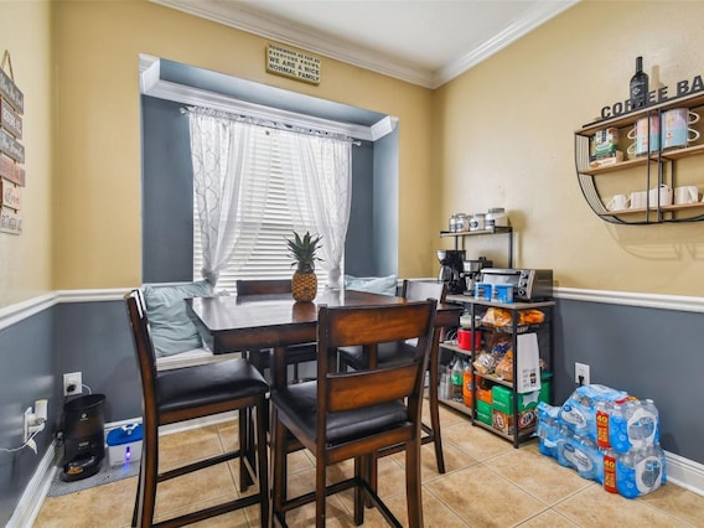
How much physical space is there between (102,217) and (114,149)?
449mm

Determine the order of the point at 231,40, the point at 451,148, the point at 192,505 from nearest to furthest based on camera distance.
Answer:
the point at 192,505
the point at 231,40
the point at 451,148

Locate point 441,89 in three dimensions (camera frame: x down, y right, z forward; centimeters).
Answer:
(-172, 89, 349)

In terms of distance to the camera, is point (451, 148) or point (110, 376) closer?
point (110, 376)

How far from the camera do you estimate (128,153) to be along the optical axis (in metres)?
2.37

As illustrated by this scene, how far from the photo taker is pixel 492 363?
7.93 feet

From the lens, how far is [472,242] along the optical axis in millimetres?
3108

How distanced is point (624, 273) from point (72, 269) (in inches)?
131

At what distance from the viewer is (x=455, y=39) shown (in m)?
2.90

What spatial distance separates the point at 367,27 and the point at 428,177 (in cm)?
143

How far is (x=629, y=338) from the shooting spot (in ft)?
6.71

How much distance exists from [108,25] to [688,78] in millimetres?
3368

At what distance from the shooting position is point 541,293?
7.74 ft

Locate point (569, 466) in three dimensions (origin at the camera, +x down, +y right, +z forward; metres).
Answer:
(1.15, 1.24, 1.99)

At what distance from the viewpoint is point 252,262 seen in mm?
3206

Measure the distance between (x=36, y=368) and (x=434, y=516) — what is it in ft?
6.73

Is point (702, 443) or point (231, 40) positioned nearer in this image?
point (702, 443)

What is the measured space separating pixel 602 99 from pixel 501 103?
0.83 metres

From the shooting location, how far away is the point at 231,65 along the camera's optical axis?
2.66 metres

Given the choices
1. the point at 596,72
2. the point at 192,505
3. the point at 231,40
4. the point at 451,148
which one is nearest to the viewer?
the point at 192,505

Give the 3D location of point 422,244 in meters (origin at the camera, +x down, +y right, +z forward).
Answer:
(-0.19, 0.71, 3.56)

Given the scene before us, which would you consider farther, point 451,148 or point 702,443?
point 451,148

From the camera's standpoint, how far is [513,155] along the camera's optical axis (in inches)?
108
